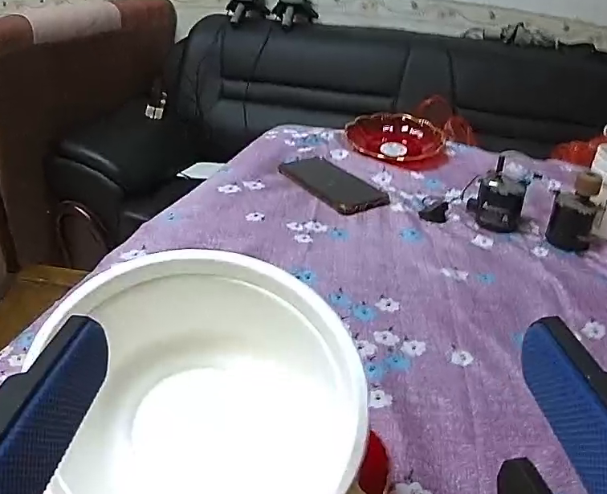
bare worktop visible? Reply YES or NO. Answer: NO
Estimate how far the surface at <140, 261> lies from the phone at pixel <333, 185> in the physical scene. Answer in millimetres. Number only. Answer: 442
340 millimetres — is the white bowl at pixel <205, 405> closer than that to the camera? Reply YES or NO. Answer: YES
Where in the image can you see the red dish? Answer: <395, 137>
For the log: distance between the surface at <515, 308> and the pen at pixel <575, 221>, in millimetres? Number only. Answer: no pen visible
